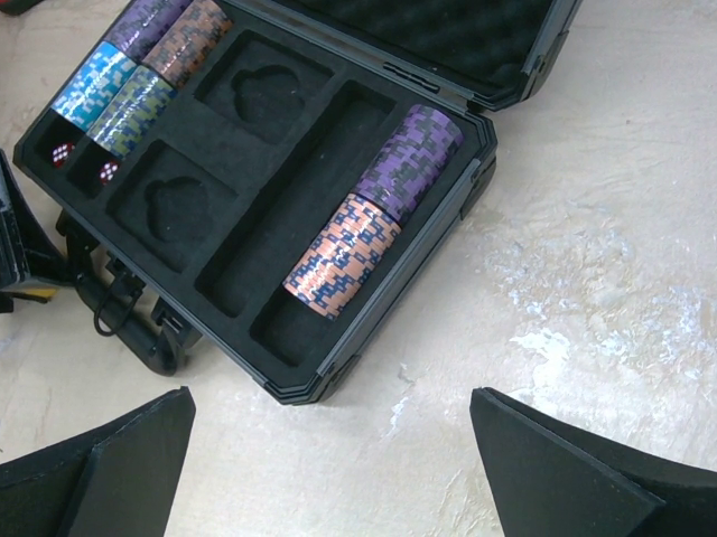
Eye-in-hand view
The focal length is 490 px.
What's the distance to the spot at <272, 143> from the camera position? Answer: I'd estimate 0.338 meters.
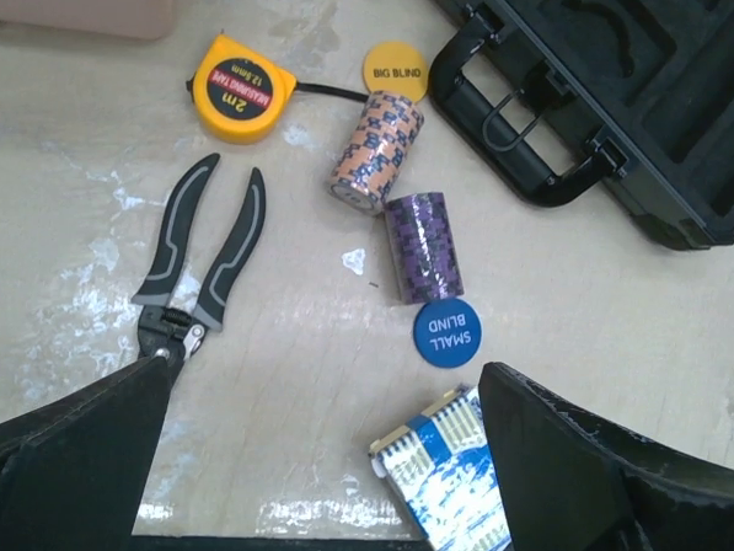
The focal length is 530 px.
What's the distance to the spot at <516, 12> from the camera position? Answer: I'd estimate 0.346 meters.
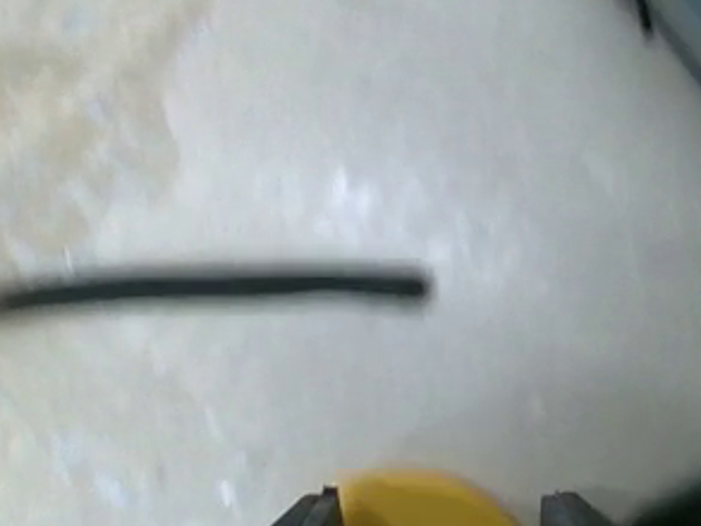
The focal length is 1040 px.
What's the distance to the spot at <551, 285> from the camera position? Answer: I'd estimate 0.154 meters.
